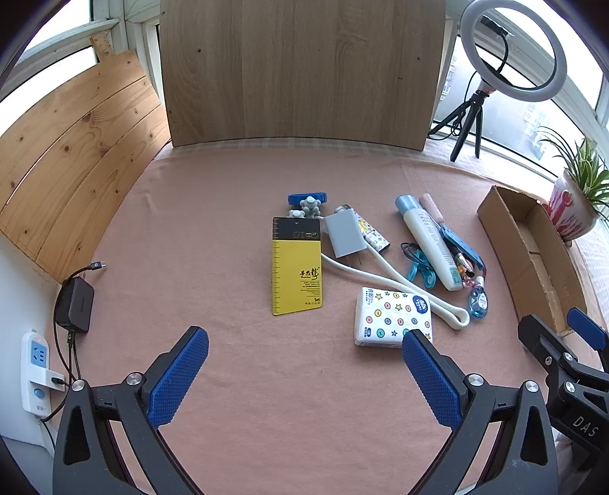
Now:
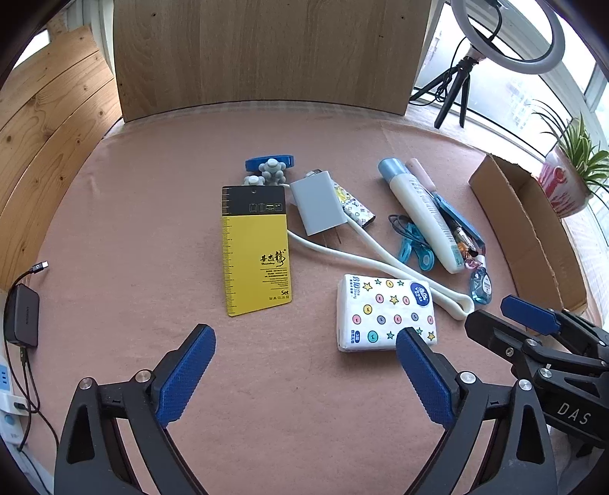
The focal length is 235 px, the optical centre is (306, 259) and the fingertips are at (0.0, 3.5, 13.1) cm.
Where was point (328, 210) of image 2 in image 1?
[352, 238]
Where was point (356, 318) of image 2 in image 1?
[368, 319]
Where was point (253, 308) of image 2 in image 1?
[292, 310]
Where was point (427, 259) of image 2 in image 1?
[430, 279]
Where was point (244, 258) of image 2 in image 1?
[288, 272]
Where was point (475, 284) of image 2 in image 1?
[472, 300]
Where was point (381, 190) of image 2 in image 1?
[397, 222]
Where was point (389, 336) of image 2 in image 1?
[393, 334]
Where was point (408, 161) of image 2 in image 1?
[421, 196]
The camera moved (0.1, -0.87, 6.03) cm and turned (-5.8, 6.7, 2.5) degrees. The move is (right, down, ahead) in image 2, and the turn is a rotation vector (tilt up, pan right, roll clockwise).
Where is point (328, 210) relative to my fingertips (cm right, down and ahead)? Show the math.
Same point in image 1: (352, 238)
Lens distortion: small
Without the rotation = (352, 238) rotated by (5.8, -6.7, -2.5) degrees = (323, 213)
Parallax in x = 323 − 328 = -5 px, too small to triangulate
Estimated depth ≈ 18.9 cm
Right of the camera = (x − centre x) × depth / focal length = (328 − 306) × 18.9 / 235 = 1.8 cm
Down from the camera = (y − centre y) × depth / focal length = (210 − 259) × 18.9 / 235 = -3.9 cm
Offset = (right, down, depth) − fingertips = (1.8, -3.9, 18.9) − (0.0, 3.5, 13.1) = (1.8, -7.4, 5.8) cm
Would the fingertips close on that exact spot? no
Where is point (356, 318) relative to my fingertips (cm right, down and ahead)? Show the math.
Same point in image 1: (368, 319)
Lens distortion: small
Without the rotation = (368, 319) rotated by (5.8, -6.7, -2.5) degrees = (340, 291)
Parallax in y = 291 − 318 = -27 px
Pixels from centre = 291 − 259 = 32 px
Depth = (focal length × move down − pixels from centre × move ahead) / parallax = (235 × (-0.87) − 32 × 6.03) / (-27) = (-204.45 − 192.96) / (-27) = -397.41 / (-27) = 14.7 cm
Right of the camera ≈ 3.3 cm
Down from the camera ≈ 3.8 cm
Offset = (right, down, depth) − fingertips = (3.3, 3.8, 14.7) − (0.0, 3.5, 13.1) = (3.3, 0.3, 1.6) cm
Would the fingertips close on that exact spot? maybe
